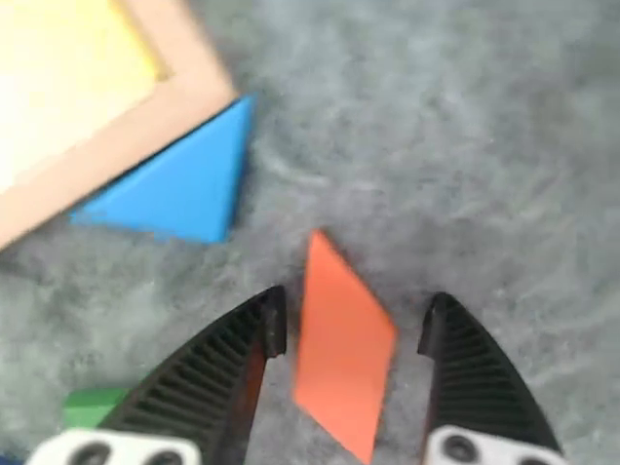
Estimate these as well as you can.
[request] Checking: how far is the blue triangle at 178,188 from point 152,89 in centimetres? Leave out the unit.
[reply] 2.2
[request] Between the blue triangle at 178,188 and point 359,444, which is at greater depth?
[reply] point 359,444
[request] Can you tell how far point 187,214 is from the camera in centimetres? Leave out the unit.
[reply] 10.3
